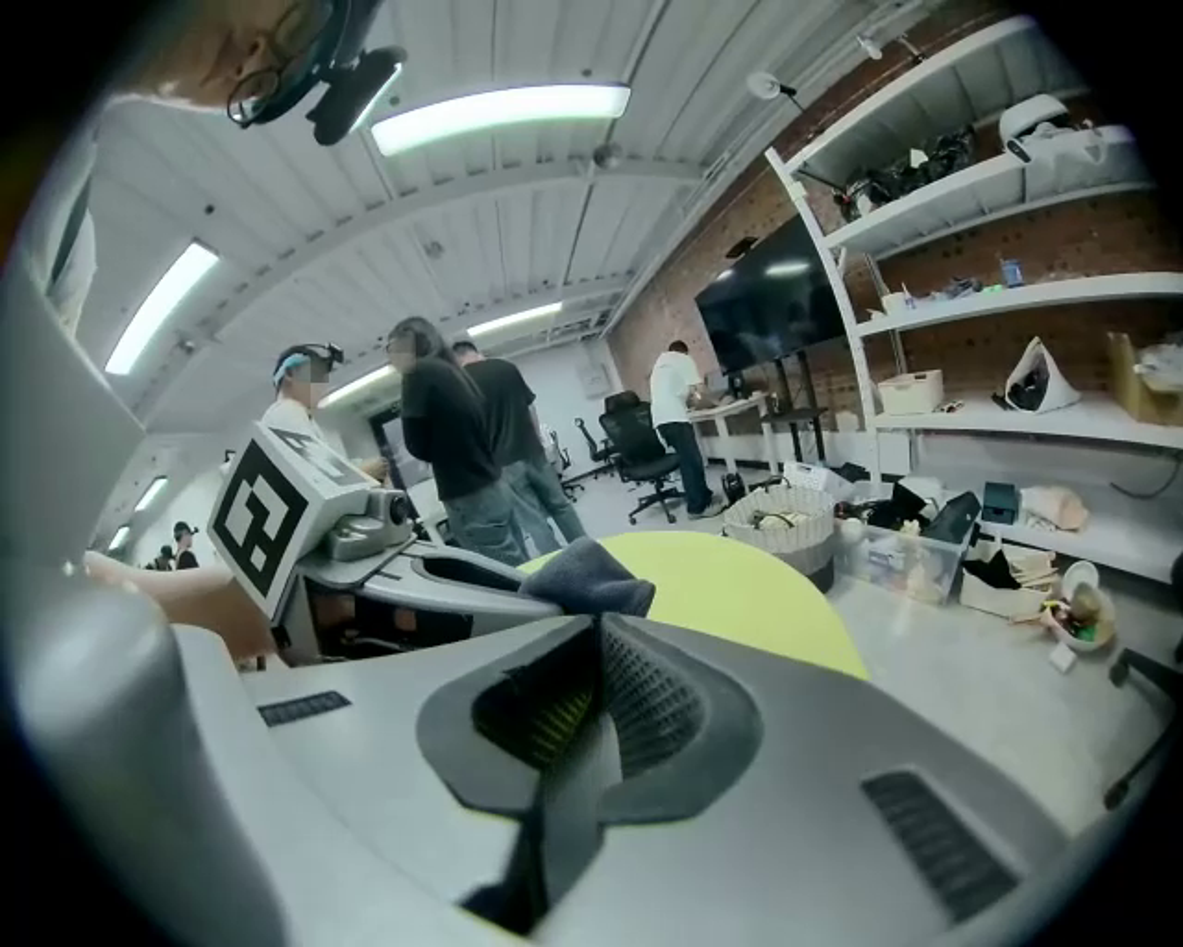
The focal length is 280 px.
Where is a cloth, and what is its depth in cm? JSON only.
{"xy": [586, 581], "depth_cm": 16.0}
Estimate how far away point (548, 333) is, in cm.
469.4
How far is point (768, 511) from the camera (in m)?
1.268
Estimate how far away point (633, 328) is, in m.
4.351
